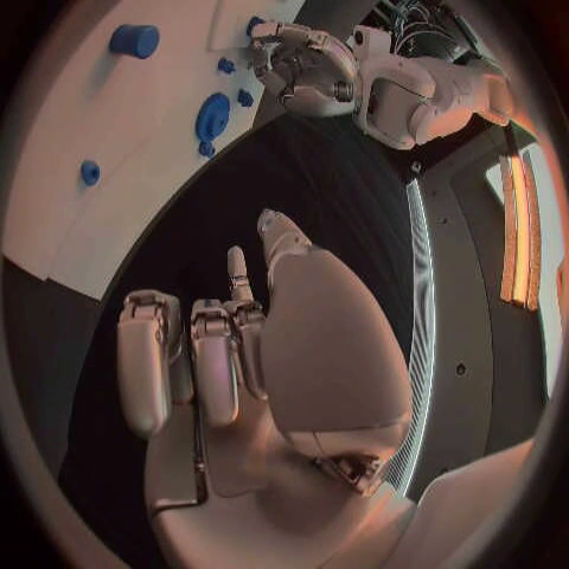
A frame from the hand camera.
Say the depth of the surface at (223, 117). (Unit: cm)

about 17.2 centimetres

depth from camera for the gear at (213, 116)
(Unit: cm)

about 15.9 centimetres

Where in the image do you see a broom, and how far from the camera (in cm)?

not in the image

